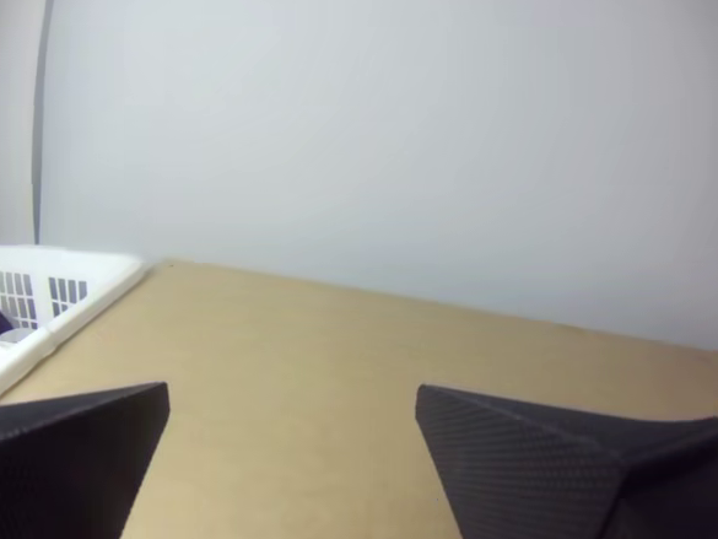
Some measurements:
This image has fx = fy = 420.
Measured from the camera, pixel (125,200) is 66.4 cm away.
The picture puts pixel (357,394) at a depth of 34.2 cm.
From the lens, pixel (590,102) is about 58.5 cm away.
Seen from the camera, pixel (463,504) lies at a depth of 8.5 cm.
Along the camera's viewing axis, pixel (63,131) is 62.5 cm out.
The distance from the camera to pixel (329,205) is 65.7 cm.
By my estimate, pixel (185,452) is 23.8 cm from the camera.
